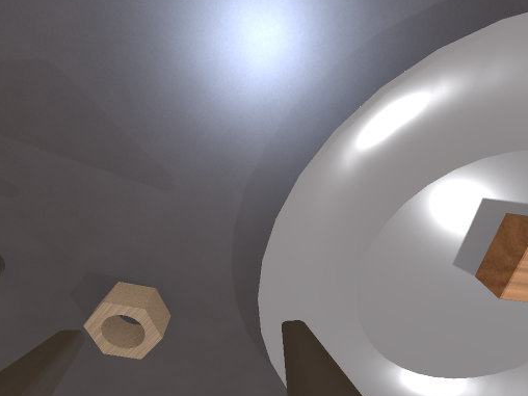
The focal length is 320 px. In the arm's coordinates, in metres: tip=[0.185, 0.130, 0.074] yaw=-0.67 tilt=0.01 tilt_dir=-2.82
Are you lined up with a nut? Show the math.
Nut: pixel (124, 332)
Going straight down, the gripper lands at: (212, 237)
Offset right in the image ≈ -0.051 m
Offset up in the image ≈ -0.049 m
Image right, in the arm's axes = (cos(yaw), sin(yaw)) = (cos(-0.67), sin(-0.67)) = (0.784, -0.621)
Image up, in the arm's axes = (-sin(yaw), cos(yaw)) = (0.621, 0.784)
Move = offset right × image right + offset up × image up = -0.051 × (0.784, -0.621) + (-0.049) × (0.621, 0.784) = (-0.070, -0.007) m
New position = tip + move = (0.185, 0.130) + (-0.070, -0.007) = (0.115, 0.123) m
Distance to move = √((-0.070)² + (-0.007)²) = 0.070 m
Lined up (within 0.02 m)? 0.070 ≥ 0.02, so no
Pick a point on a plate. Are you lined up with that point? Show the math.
Plate: pixel (428, 233)
Going straight down, the gripper lands at: (212, 237)
Offset right in the image ≈ 0.099 m
Offset up in the image ≈ -0.001 m
Image right, in the arm's axes = (cos(yaw), sin(yaw)) = (cos(-0.67), sin(-0.67)) = (0.784, -0.621)
Image up, in the arm's axes = (-sin(yaw), cos(yaw)) = (0.621, 0.784)
Move = offset right × image right + offset up × image up = 0.099 × (0.784, -0.621) + (-0.001) × (0.621, 0.784) = (0.077, -0.062) m
New position = tip + move = (0.185, 0.130) + (0.077, -0.062) = (0.262, 0.068) m
Distance to move = √(0.077² + (-0.062)²) = 0.099 m
Lined up (within 0.02 m)? 0.099 ≥ 0.02, so no
